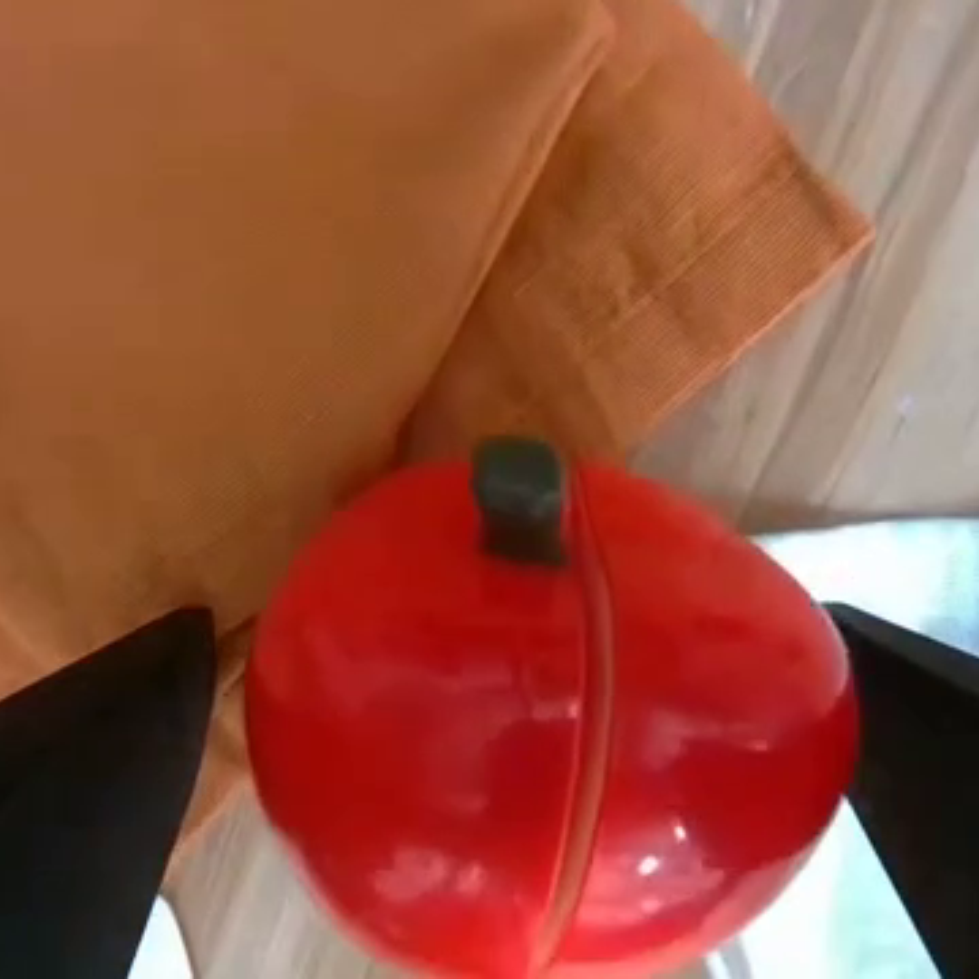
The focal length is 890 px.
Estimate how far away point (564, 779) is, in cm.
7.1
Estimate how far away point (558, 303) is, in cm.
11.0
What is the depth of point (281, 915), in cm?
12.8
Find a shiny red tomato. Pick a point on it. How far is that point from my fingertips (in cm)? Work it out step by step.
Where the fingertips would meet: pixel (522, 642), depth ≈ 10.9 cm
Shiny red tomato: pixel (547, 713), depth ≈ 7.2 cm
Forward = object depth - fingertip depth = 7.2 - 10.9 = -3.7 cm
Right of the fingertips ≈ -0.1 cm
Down from the fingertips ≈ -0.1 cm
Straight-line distance = √(forward² + right² + down²) = √((-3.7)² + (-0.1)² + (-0.1)²) = 3.7 cm
